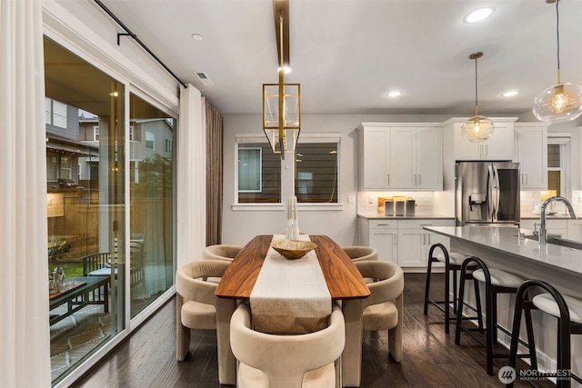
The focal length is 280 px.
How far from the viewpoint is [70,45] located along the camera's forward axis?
1.90 m

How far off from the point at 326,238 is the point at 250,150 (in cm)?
252

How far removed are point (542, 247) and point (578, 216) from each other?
3.68 meters

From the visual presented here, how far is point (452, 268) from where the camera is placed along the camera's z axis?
2.66 m

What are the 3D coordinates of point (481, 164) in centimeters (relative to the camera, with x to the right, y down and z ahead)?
(293, -46, 434)

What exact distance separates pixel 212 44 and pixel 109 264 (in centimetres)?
215

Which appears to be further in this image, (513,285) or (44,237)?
(513,285)

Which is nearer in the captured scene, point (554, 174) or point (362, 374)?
point (362, 374)

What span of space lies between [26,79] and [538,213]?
6455mm

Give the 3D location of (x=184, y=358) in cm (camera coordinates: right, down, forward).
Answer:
(-82, 127, 217)

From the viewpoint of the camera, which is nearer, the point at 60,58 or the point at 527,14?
the point at 60,58

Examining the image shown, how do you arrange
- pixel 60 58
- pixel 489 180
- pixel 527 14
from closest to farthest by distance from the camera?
pixel 60 58
pixel 527 14
pixel 489 180

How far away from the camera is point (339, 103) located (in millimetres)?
4359

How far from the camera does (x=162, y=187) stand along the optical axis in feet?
11.1

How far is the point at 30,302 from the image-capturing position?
1376 mm

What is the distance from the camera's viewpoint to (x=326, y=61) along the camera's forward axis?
9.75 feet

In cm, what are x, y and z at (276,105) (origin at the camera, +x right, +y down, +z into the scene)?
(-12, -73, 234)

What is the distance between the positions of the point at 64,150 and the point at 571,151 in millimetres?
7130

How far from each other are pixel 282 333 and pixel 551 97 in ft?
8.47

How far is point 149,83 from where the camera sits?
2.77 m

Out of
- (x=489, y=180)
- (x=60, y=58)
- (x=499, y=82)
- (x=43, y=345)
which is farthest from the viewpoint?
(x=489, y=180)

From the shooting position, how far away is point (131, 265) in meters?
2.73

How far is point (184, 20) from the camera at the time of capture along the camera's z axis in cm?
225
